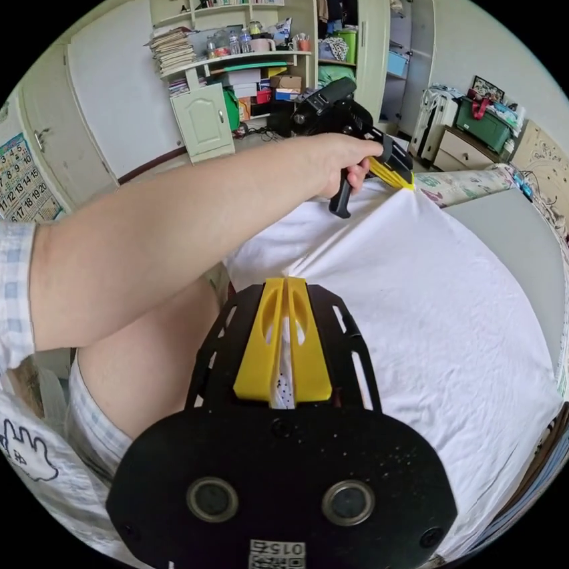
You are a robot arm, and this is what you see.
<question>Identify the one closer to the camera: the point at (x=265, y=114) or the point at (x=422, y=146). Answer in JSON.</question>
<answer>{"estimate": "point at (x=422, y=146)"}</answer>
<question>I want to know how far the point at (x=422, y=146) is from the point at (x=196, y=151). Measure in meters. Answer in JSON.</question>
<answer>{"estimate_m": 2.1}</answer>
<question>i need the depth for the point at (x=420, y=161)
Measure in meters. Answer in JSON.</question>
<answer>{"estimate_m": 1.4}</answer>
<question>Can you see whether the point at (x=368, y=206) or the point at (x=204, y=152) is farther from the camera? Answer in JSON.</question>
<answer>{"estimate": "point at (x=204, y=152)"}</answer>
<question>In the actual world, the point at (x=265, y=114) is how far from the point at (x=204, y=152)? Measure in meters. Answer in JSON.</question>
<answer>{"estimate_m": 0.8}</answer>
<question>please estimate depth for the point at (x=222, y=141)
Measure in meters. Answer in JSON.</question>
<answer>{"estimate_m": 1.4}</answer>
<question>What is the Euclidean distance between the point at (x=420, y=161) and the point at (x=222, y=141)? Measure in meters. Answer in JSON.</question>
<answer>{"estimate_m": 2.0}</answer>
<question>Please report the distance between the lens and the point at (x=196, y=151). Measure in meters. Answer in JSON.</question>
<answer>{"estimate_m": 1.3}</answer>
